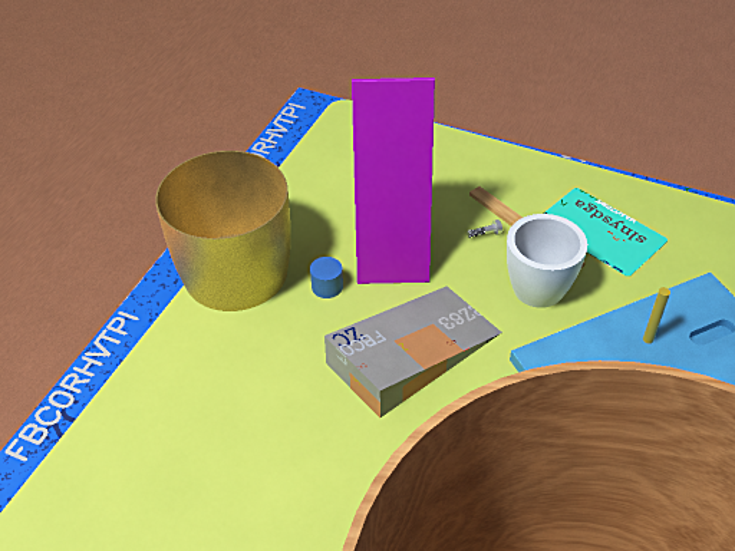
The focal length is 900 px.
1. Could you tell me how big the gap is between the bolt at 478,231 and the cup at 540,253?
approx. 3.6 cm
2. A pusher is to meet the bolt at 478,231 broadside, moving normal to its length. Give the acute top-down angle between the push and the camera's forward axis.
approx. 19 deg
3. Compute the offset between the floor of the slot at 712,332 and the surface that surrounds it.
approx. 0.7 cm
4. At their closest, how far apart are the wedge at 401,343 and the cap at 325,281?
approx. 4.3 cm
